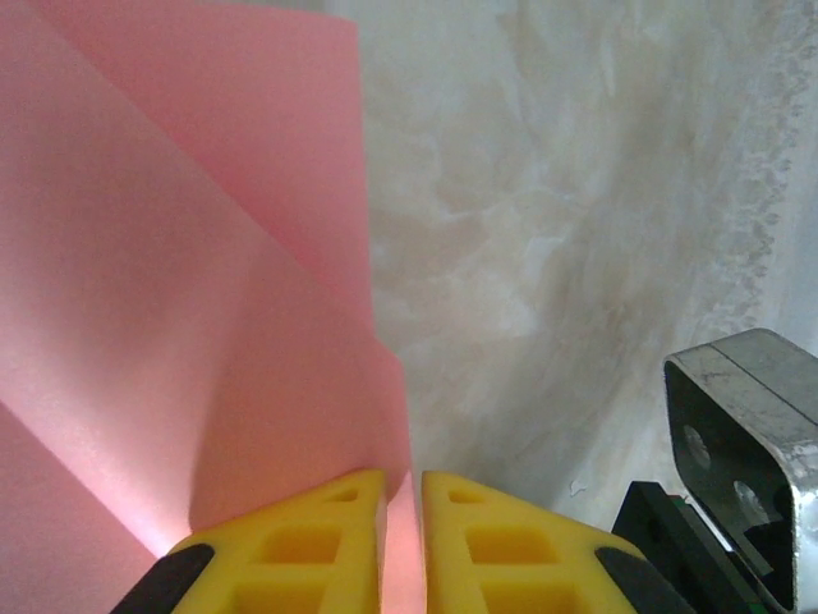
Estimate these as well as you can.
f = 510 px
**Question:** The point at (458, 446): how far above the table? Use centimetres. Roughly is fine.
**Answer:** 0

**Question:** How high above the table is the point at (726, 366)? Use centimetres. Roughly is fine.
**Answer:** 5

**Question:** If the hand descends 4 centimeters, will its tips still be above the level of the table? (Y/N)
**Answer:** N

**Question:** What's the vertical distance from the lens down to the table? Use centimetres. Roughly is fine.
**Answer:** 8

